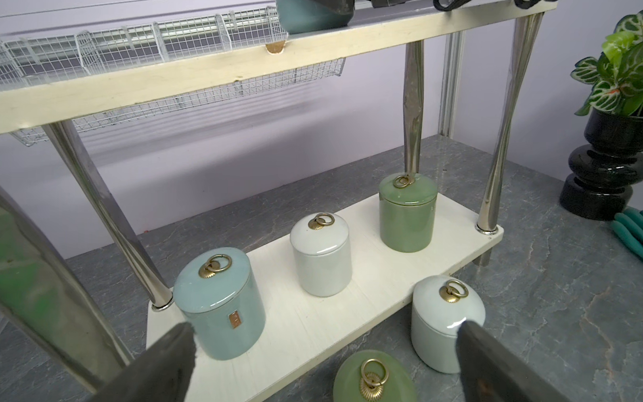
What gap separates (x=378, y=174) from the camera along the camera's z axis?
72.2 cm

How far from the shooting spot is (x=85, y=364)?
0.188 m

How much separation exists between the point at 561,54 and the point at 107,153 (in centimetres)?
100.5

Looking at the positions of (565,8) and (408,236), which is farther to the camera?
(565,8)

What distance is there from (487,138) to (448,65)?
0.243 meters

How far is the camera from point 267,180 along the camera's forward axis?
748 mm

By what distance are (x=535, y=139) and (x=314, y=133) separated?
56.0 centimetres

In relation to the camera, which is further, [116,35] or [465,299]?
[116,35]

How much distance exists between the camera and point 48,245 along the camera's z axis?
0.165m

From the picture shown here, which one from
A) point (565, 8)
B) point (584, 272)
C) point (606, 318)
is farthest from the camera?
point (565, 8)

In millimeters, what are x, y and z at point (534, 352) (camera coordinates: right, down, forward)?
(257, 171, 334)

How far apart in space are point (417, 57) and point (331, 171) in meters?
0.429

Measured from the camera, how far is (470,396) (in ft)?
0.296

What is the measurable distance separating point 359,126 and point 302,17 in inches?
24.59

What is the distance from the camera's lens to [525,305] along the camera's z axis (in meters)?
0.382

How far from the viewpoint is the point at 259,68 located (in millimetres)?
153

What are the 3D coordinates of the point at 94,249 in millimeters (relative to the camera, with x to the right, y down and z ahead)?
(-517, 103, 610)

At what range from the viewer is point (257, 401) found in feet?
0.914

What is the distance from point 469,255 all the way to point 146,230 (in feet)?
2.314

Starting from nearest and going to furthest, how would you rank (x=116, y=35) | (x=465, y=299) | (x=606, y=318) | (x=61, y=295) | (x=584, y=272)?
(x=61, y=295)
(x=465, y=299)
(x=606, y=318)
(x=584, y=272)
(x=116, y=35)

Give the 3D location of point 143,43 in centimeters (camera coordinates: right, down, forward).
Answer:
(-33.8, -28.1, 49.1)

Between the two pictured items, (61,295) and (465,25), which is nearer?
(61,295)

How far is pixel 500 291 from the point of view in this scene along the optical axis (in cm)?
40.5
